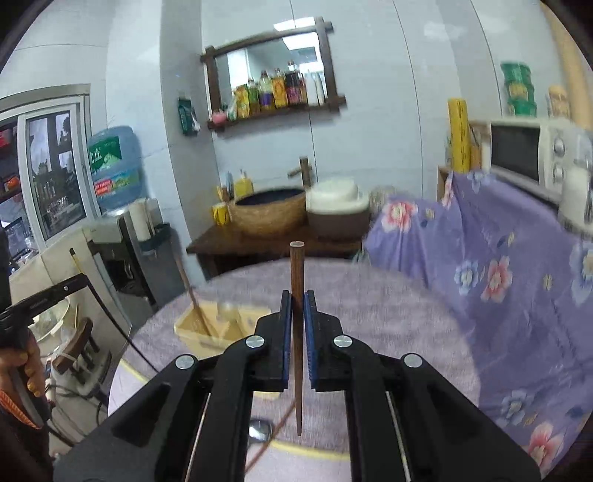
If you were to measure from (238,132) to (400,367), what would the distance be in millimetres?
1354

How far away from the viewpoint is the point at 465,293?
2.191 ft

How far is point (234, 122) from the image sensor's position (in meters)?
1.101

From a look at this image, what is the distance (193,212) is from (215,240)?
0.673 feet

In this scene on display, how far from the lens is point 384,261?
772 mm

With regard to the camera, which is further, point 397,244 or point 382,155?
point 382,155

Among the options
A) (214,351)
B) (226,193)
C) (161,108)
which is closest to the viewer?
(214,351)

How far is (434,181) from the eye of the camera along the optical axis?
1.088 m

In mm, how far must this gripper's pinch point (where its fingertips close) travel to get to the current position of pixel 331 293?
451

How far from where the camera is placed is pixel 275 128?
1.141m

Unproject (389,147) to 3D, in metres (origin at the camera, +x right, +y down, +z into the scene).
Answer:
(0.492, -0.486, 1.073)

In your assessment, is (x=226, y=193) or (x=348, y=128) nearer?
(x=348, y=128)

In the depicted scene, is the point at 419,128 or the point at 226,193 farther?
the point at 226,193

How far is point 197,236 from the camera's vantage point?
3.639 feet

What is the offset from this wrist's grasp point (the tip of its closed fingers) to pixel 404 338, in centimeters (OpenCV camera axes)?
(21.2, 15.9, 25.5)

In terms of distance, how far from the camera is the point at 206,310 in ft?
1.125

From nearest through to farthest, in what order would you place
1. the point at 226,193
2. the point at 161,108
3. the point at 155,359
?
the point at 155,359 → the point at 161,108 → the point at 226,193

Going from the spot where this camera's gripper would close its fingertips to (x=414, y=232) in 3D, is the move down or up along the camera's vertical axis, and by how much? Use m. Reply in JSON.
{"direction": "up", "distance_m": 0.060}

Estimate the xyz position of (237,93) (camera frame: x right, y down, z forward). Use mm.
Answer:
(-323, -785, 1014)

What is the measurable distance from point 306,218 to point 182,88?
0.959 m

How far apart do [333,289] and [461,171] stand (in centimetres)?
85.3

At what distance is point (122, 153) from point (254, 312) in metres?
0.996

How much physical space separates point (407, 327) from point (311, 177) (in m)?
0.956

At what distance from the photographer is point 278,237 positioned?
3.075 feet

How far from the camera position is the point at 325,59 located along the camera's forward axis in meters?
0.902

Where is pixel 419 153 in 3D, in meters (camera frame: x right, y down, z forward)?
(0.664, -0.464, 1.046)

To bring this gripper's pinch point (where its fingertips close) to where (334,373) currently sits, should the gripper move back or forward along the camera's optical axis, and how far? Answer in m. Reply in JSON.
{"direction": "back", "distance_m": 0.062}
